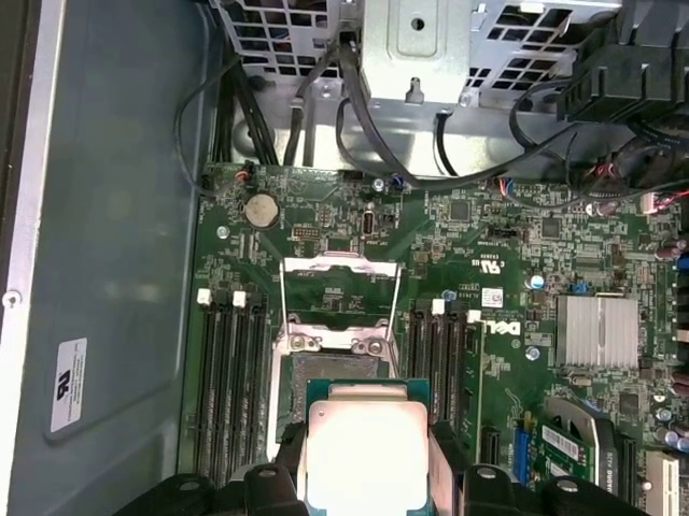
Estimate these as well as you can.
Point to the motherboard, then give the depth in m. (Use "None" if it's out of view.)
(484, 247), 0.266 m
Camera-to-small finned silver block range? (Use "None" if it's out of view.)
Estimated at 0.249 m.
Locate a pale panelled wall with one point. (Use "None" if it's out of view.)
None
